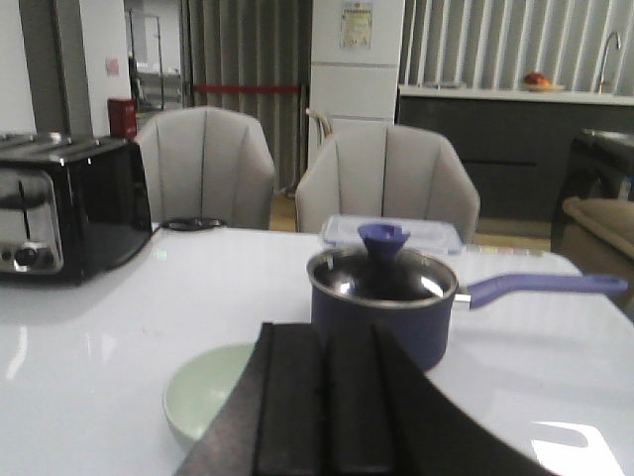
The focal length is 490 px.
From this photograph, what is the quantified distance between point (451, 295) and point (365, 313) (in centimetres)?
10.1

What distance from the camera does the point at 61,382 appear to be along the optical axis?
0.496 metres

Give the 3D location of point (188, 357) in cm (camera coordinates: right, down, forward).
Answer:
(-13.9, 14.6, 54.6)

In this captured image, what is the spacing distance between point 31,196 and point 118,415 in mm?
364

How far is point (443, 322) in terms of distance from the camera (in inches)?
20.88

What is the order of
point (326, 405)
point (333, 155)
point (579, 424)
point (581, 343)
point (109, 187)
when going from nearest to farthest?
point (326, 405) < point (579, 424) < point (581, 343) < point (109, 187) < point (333, 155)

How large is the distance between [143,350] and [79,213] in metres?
0.248

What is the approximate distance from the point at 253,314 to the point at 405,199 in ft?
3.067

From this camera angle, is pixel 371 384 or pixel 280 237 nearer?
pixel 371 384

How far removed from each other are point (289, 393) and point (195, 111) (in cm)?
163.8

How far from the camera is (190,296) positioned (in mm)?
686

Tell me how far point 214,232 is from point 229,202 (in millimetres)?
691

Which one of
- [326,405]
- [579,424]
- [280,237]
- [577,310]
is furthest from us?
[280,237]

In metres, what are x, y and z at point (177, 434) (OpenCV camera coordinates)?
(-0.103, 0.157, 0.371)

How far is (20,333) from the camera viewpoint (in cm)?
57.9

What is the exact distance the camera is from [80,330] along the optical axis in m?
0.590

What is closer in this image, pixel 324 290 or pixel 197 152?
pixel 324 290

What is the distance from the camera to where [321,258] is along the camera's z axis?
23.13 inches

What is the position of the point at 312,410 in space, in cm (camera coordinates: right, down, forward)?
(0.0, 3.1, 8.3)

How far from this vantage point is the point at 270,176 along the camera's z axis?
153.8cm

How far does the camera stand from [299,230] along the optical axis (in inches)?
54.34

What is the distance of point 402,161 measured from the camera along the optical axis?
1.485 meters
